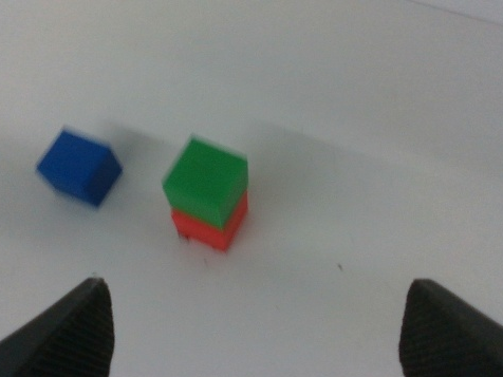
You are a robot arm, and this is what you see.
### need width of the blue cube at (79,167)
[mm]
Approximately 65 mm.

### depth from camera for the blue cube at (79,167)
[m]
Approximately 0.430 m.

